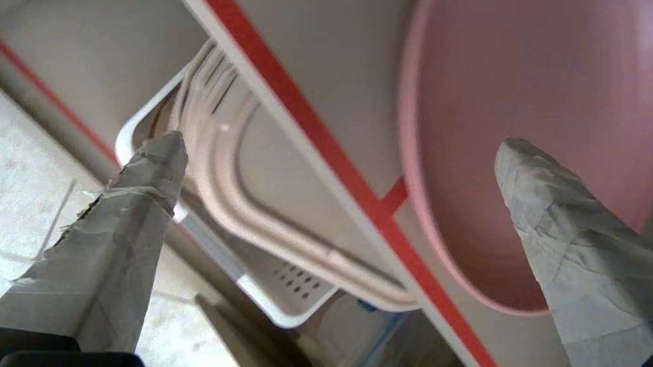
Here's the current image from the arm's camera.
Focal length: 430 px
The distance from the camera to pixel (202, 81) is twenty-six centimetres.
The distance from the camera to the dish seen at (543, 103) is twenty-three centimetres.
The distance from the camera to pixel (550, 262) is ten centimetres.
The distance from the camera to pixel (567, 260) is nine centimetres.
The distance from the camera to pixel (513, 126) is twenty-one centimetres.
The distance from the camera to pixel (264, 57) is fifteen centimetres.
